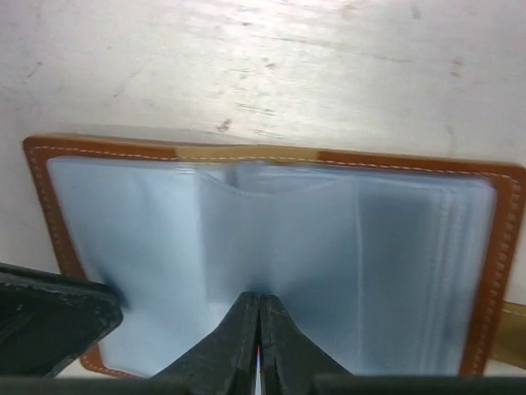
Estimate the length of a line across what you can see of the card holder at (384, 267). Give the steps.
True span: about 15.8 cm
Edges: (58, 255), (512, 257)
Apparent span = sqrt((512 - 58)^2 + (257 - 255)^2) = 454 px
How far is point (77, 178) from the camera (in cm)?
15.4
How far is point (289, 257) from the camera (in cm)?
14.4
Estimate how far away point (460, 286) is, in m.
0.133
